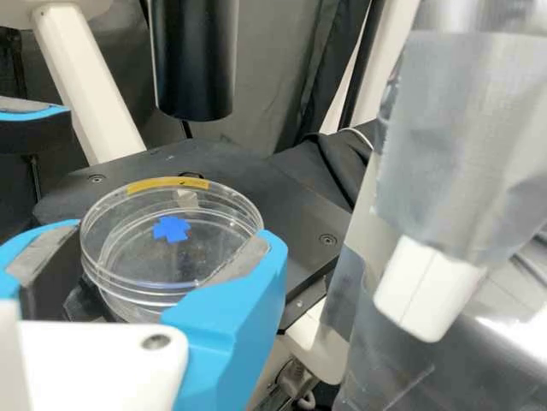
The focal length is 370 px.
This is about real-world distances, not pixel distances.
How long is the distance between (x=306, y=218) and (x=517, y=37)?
0.214 m

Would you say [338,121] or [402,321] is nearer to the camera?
[402,321]

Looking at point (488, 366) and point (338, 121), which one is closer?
point (488, 366)

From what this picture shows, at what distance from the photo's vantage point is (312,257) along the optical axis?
25.5 centimetres

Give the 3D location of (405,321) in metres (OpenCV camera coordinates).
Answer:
(0.036, 0.032, 0.104)

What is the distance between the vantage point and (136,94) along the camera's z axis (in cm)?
94.2

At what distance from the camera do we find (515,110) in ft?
0.273

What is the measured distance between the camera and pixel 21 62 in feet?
2.343

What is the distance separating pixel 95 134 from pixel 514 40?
0.324 m

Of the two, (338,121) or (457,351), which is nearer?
(457,351)

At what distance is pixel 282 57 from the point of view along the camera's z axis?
40.01 inches

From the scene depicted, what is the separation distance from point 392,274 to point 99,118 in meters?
0.306

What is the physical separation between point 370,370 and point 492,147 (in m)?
0.103

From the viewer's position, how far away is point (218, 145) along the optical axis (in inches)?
14.18

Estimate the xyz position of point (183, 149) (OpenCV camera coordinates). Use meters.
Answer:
(-0.087, -0.052, 0.347)

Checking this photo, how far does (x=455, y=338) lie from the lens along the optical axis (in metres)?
0.120

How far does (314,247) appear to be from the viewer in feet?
0.864

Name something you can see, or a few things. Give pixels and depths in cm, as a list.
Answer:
- black microscope stage (295, 197): 30.8 cm
